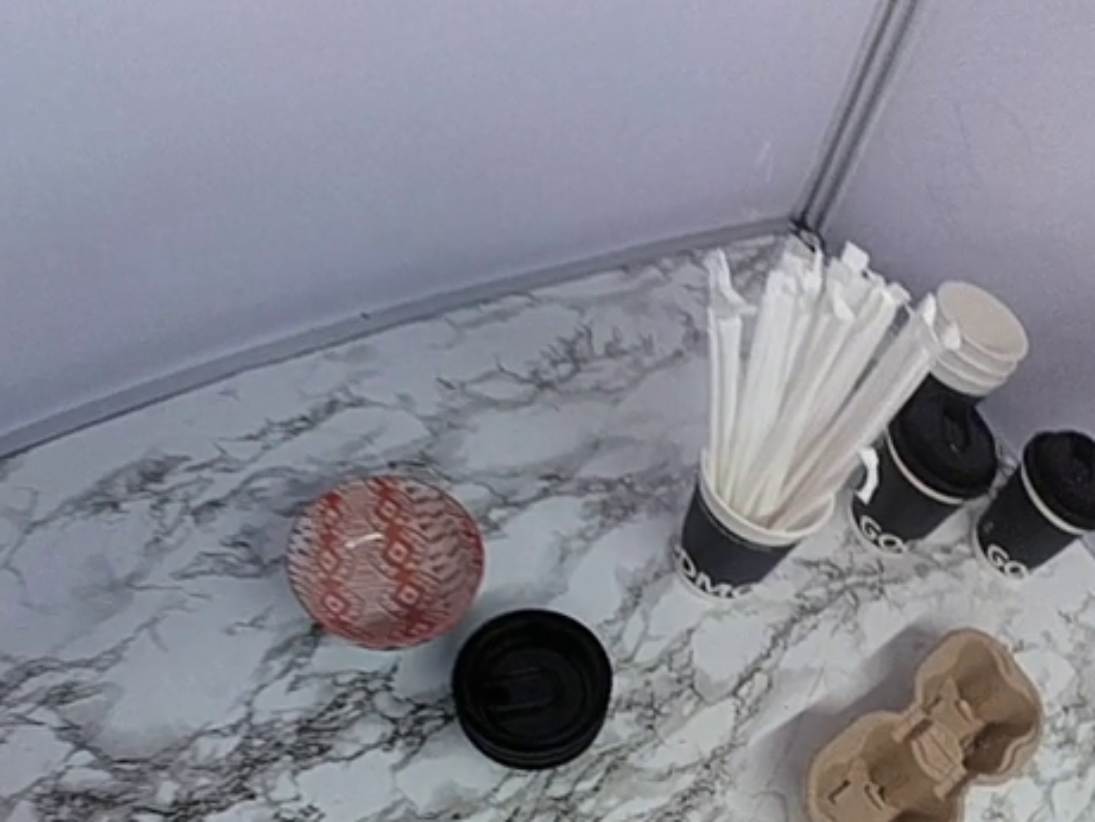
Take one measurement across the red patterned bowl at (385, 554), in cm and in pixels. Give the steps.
Physical size ≈ 11.9 cm
Edge pixels: (288, 561), (483, 561)
Apparent size = 483 - 288 = 195 px
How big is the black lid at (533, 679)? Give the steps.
Physical size ≈ 9.2 cm
Edge pixels: (533, 611), (533, 768)
Apparent size = 768 - 611 = 157 px
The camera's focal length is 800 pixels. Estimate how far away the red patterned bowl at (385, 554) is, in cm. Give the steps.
Distance = focal length * physical size / apparent size = 800 * 11.9 / 195 = 48.8 cm
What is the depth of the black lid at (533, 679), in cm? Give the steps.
Distance = focal length * physical size / apparent size = 800 * 9.2 / 157 = 46.9 cm
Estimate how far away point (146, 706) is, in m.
0.444
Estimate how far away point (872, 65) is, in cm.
71.6
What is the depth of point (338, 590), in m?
0.498
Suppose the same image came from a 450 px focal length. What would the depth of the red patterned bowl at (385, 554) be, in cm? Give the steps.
Distance = focal length * physical size / apparent size = 450 * 11.9 / 195 = 27.5 cm
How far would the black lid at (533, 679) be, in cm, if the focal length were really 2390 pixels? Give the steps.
Distance = focal length * physical size / apparent size = 2390 * 9.2 / 157 = 140.1 cm
